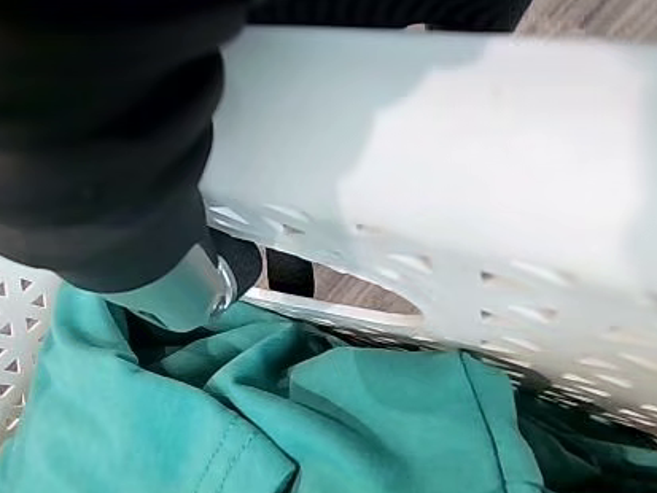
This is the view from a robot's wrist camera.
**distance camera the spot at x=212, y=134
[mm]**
72 millimeters.

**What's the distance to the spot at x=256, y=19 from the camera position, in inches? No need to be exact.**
About 3 inches.

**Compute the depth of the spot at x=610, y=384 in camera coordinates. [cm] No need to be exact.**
That's 10 centimeters.

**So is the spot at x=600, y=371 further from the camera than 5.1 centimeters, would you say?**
yes

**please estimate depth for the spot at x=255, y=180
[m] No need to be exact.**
Roughly 0.07 meters from the viewpoint.

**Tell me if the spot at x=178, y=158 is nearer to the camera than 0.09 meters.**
yes

